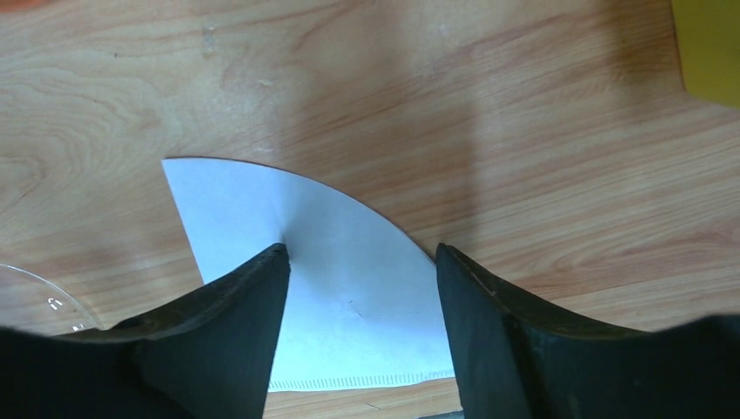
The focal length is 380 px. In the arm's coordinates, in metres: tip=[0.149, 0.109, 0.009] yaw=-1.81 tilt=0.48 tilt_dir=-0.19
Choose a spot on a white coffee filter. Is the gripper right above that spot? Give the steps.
White coffee filter: at (236, 201)
Going straight down, the gripper lands at: (351, 250)
Offset right in the image ≈ -0.043 m
Offset up in the image ≈ 0.021 m
Image right, in the arm's axes = (cos(yaw), sin(yaw)) = (cos(-1.81), sin(-1.81)) = (-0.237, -0.972)
Image up, in the arm's axes = (-sin(yaw), cos(yaw)) = (0.972, -0.237)
Move = offset right × image right + offset up × image up = -0.043 × (-0.237, -0.972) + 0.021 × (0.972, -0.237) = (0.031, 0.037) m
Goal = tip + move = (0.149, 0.109) + (0.031, 0.037) = (0.180, 0.146) m
Distance to move = √(0.031² + 0.037²) = 0.048 m
Lined up (within 0.02 m)? 0.048 ≥ 0.02, so no
